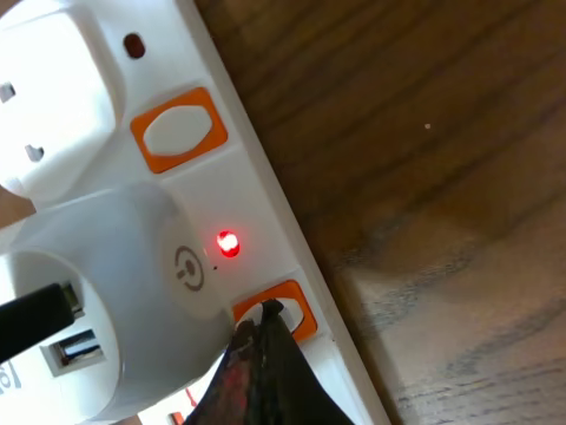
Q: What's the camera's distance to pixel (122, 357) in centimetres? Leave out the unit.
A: 6.6
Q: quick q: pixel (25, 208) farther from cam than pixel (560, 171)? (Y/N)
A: Y.
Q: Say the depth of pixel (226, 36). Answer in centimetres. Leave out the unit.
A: 10.9
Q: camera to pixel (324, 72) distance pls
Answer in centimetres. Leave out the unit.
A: 10.6
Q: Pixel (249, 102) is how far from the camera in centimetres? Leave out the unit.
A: 11.1
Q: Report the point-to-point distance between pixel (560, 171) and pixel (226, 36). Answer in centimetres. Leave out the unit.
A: 9.3
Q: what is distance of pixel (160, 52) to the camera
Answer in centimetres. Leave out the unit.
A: 9.2
